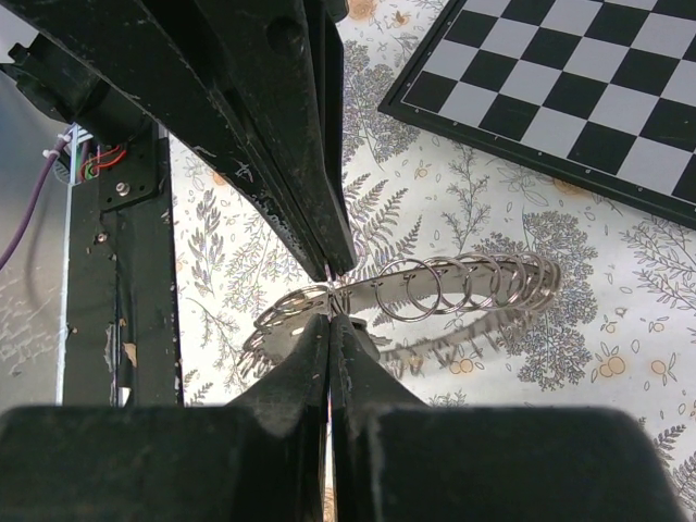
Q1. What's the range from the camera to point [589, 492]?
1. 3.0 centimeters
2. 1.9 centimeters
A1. 1. 3.0 centimeters

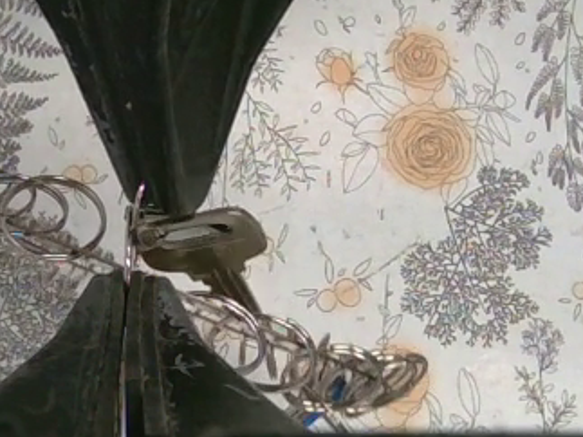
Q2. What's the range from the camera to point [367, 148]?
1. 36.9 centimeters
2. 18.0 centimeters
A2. 1. 36.9 centimeters

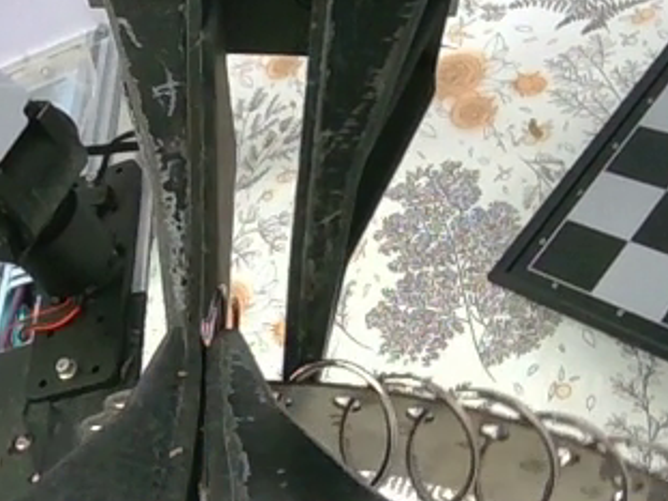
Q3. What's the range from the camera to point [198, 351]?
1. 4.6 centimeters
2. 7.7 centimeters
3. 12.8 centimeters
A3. 3. 12.8 centimeters

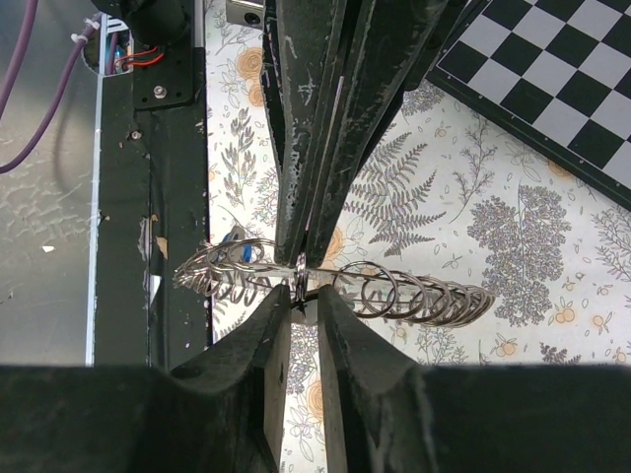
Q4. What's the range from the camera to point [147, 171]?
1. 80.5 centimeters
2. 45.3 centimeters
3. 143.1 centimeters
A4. 2. 45.3 centimeters

